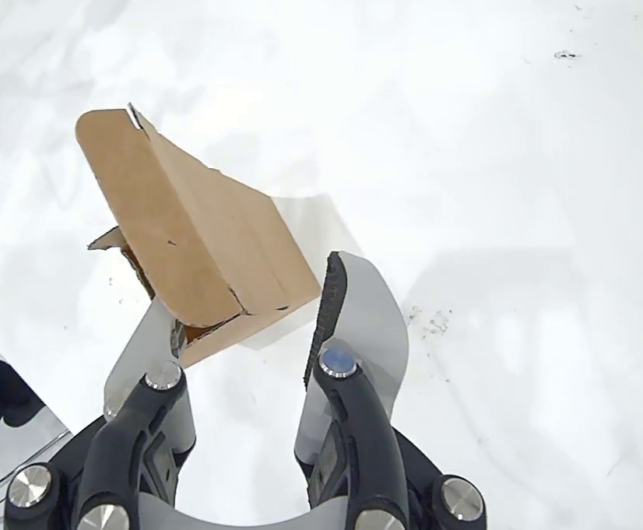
Input: What's the depth to the table at (480, 110) in cm? Return JSON.
Output: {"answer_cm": 23.6}
Input: Estimate, in the real 3D scene, the distance from the table at (480, 110) to point (137, 511). Measure in cm. Return JSON.
Output: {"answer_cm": 25.4}
Input: Looking at this photo, what's the depth of point (346, 40) in cm? Return JSON.
Output: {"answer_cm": 25.4}
Input: Between point (97, 346) and point (606, 331), what's the distance in cm? Return JSON.
Output: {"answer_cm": 37.8}
Input: For the log: distance between point (346, 40) and point (101, 479) in cm? Return JSON.
Output: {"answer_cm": 27.6}
Input: Camera-to-point (97, 346) range in cm? Return JSON.
Output: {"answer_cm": 31.3}
